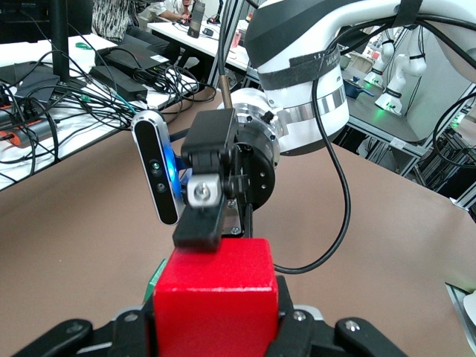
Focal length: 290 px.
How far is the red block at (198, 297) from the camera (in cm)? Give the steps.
Real span ~ 4.6 cm
Edge pixels: (153, 297), (277, 297)
Apparent span = 277 - 153 = 124 px
Depth = focal length * real span / apparent span = 290 * 4.6 / 124 = 10.8 cm
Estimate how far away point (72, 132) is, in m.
0.717
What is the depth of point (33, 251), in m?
0.444
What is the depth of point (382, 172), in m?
1.261
